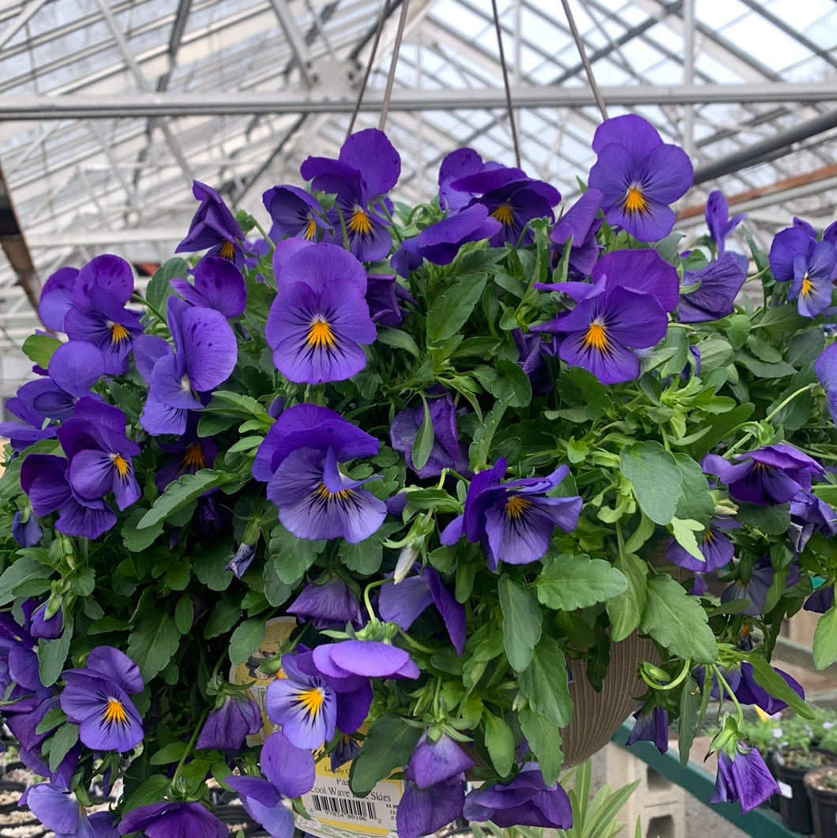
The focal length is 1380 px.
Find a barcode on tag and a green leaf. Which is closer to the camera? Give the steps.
Barcode on tag: pixel (345, 807), depth ≈ 64.7 cm
Green leaf: pixel (519, 622), depth ≈ 54.0 cm
Comparison: 54.0 < 64.7
Closer: green leaf
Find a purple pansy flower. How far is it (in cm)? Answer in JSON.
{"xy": [512, 516], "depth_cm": 54.2}
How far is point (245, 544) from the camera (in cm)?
60.0
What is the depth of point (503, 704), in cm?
57.6
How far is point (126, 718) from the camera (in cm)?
60.9
